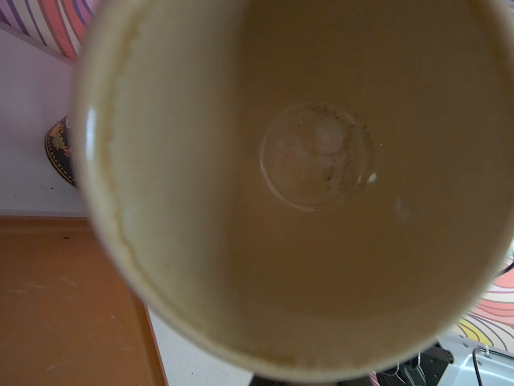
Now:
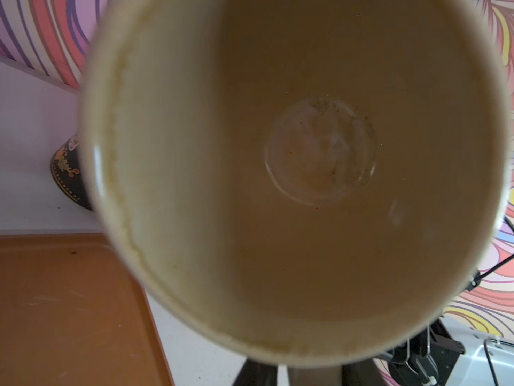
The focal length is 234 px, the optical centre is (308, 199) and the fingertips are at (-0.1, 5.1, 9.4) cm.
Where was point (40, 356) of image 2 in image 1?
[27, 347]
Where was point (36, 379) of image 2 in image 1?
[22, 372]
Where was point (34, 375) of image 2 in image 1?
[20, 367]
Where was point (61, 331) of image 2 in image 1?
[51, 322]
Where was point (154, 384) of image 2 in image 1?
[145, 380]
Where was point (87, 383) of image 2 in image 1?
[76, 377]
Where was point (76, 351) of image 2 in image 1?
[65, 343]
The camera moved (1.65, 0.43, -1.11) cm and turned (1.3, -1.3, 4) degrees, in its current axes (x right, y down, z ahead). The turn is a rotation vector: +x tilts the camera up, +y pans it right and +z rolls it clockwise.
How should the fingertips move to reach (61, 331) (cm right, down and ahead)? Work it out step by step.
Same point in image 1: (51, 322)
Lens distortion: small
Without the rotation = (51, 322) rotated by (-1.3, 1.3, -4) degrees = (68, 343)
Parallax in y = 343 − 331 = 12 px
Pixels from centre = 343 − 199 = 144 px
Depth = (focal length × move down − pixels from centre × move ahead) / parallax = (234 × 0.43 − 144 × (-1.11)) / 12 = (100.62 − (-159.84)) / 12 = 260.46 / 12 = 21.7 cm
Right of the camera ≈ -23.0 cm
Down from the camera ≈ 11.4 cm
From the fingertips = (right, down, depth) − fingertips = (-23.0, 11.4, 21.7) − (-0.1, 5.1, 9.4) = (-22.9, 6.3, 12.3) cm
Between the fingers? no
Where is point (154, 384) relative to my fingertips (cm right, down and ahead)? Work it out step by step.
Same point in image 1: (145, 380)
Lens distortion: small
Without the rotation = (145, 380) rotated by (-1.3, 1.3, -4) degrees = (163, 397)
Parallax in y = 397 − 384 = 13 px
Pixels from centre = 397 − 199 = 198 px
Depth = (focal length × move down − pixels from centre × move ahead) / parallax = (234 × 0.43 − 198 × (-1.11)) / 13 = (100.62 − (-219.78)) / 13 = 320.4 / 13 = 24.6 cm
Right of the camera ≈ -16.3 cm
Down from the camera ≈ 18.1 cm
From the fingertips = (right, down, depth) − fingertips = (-16.3, 18.1, 24.6) − (-0.1, 5.1, 9.4) = (-16.2, 13.0, 15.2) cm
Between the fingers? no
